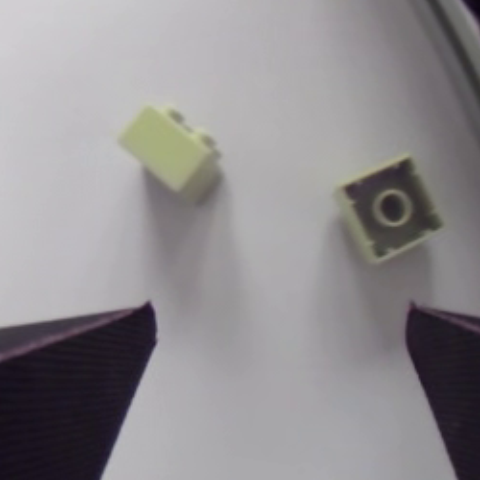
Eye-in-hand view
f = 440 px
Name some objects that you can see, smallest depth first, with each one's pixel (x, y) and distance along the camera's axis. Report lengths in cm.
- light green toy block: [183, 158]; 15.0 cm
- light green toy block: [388, 212]; 15.7 cm

